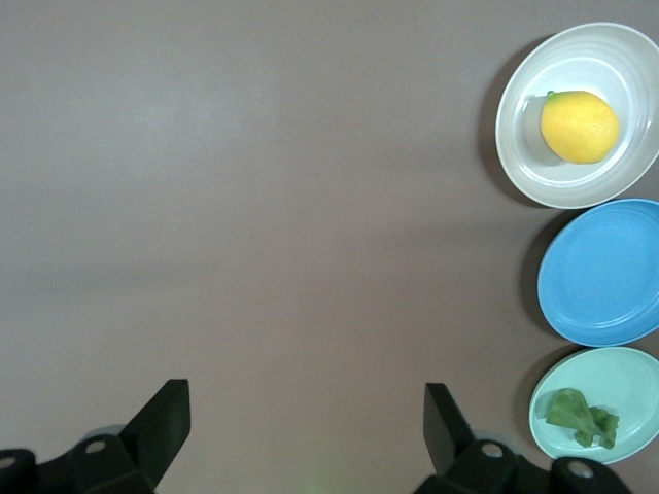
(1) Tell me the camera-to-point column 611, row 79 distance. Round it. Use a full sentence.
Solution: The z-distance from the camera to point column 611, row 79 is 0.45 m.
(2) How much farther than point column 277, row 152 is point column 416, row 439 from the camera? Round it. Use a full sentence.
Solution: In this image, point column 416, row 439 is behind point column 277, row 152 by roughly 0.12 m.
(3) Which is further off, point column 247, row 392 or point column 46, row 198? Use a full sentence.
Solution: In this photo, of point column 247, row 392 and point column 46, row 198, the more distant one is point column 247, row 392.
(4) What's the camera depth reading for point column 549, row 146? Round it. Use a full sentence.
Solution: In camera coordinates, point column 549, row 146 has a depth of 0.45 m.
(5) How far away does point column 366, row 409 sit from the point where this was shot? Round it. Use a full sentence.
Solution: The distance between the lens and point column 366, row 409 is 0.58 m.
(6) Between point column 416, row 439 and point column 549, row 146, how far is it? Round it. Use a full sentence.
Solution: Between point column 549, row 146 and point column 416, row 439, the distance is 0.44 m.
